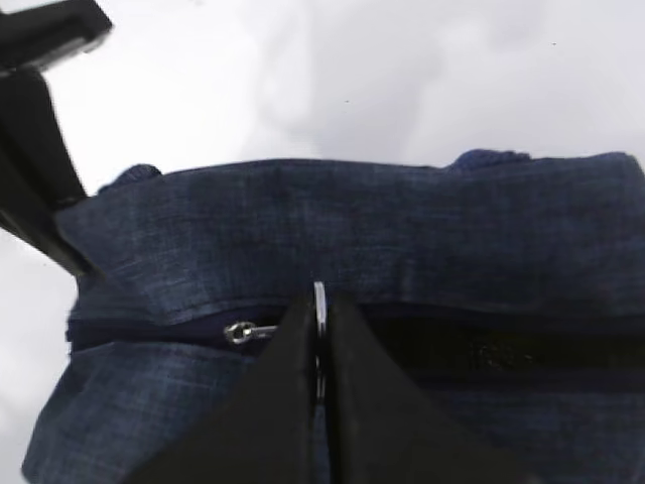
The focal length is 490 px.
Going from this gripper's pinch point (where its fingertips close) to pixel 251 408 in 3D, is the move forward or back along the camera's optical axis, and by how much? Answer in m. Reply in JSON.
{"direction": "back", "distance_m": 0.049}

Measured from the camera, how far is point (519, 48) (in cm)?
35.5

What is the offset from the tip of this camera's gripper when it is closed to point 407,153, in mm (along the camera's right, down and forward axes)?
(59, -75, 227)

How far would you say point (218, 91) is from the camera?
39.9 cm

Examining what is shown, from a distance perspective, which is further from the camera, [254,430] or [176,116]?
[176,116]

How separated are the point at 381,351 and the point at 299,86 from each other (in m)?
0.32

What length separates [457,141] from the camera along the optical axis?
344 millimetres

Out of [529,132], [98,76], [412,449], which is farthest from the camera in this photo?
[98,76]

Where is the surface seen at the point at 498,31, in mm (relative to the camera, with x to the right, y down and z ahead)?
(126, -140, 363)

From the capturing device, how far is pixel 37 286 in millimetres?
376

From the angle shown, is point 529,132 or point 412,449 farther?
point 529,132

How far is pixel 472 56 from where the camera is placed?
1.184ft

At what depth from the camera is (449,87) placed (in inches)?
14.07

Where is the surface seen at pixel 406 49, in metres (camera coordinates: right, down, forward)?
(0.062, -0.131, 0.374)

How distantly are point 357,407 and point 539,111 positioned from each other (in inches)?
12.49

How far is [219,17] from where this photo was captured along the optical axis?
422mm

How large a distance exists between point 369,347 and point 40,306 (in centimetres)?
35.8

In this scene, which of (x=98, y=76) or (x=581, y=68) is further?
(x=98, y=76)

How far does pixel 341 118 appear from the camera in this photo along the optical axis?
36.8 cm

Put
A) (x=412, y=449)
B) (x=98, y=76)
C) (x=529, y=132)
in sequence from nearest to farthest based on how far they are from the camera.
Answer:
(x=412, y=449)
(x=529, y=132)
(x=98, y=76)

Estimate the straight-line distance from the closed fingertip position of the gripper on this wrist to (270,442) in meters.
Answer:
0.06

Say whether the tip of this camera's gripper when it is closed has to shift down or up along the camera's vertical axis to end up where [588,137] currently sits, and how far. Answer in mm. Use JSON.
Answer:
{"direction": "up", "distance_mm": 82}

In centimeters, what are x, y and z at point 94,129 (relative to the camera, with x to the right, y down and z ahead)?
(-19.1, -7.8, 41.2)

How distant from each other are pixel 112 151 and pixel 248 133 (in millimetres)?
115

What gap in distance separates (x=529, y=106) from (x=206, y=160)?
0.24 metres

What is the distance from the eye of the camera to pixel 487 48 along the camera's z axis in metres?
0.36

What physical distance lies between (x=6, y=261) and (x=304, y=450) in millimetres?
408
